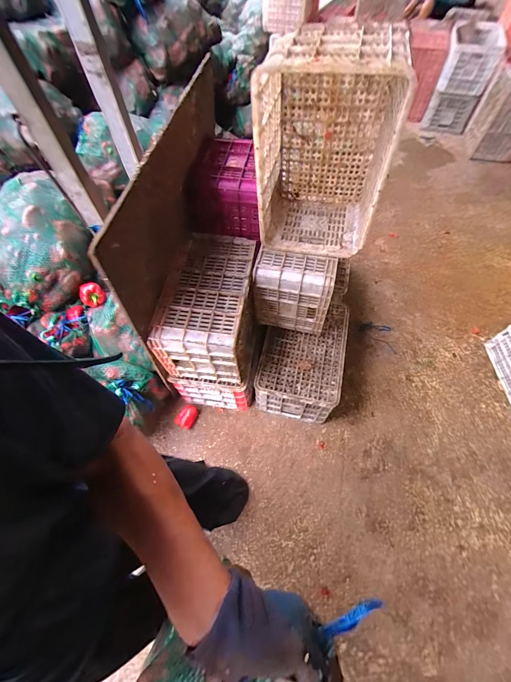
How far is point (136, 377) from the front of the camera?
119.3 cm

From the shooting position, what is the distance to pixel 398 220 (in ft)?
6.59

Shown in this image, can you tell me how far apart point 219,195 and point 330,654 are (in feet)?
3.73

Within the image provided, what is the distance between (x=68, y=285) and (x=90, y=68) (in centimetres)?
70.6

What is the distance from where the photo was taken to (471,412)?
54.51 inches

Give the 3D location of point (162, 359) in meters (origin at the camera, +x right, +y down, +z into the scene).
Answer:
(-0.331, 0.064, 1.018)

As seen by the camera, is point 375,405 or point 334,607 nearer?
point 334,607

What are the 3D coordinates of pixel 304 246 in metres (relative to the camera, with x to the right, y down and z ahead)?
(0.182, -0.351, 1.064)

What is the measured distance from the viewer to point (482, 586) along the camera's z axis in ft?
3.55

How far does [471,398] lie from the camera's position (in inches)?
55.83

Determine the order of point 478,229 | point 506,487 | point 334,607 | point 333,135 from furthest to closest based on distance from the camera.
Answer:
point 478,229 > point 506,487 > point 334,607 > point 333,135

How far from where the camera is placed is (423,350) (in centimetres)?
155.1

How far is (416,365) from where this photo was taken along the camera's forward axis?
1.50 meters

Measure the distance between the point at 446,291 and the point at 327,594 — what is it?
165.4 cm

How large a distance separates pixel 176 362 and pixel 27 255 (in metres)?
0.70

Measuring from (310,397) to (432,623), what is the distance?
0.89 meters

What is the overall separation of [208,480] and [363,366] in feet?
3.59

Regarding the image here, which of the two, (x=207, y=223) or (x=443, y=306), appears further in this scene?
(x=443, y=306)

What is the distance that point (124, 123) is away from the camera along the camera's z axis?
904 mm

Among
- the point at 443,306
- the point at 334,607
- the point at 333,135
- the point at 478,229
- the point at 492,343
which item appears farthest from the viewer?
the point at 478,229

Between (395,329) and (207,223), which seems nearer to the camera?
(207,223)

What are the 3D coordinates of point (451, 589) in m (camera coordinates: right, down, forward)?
(0.735, 0.931, 1.074)

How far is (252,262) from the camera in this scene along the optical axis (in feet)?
3.47
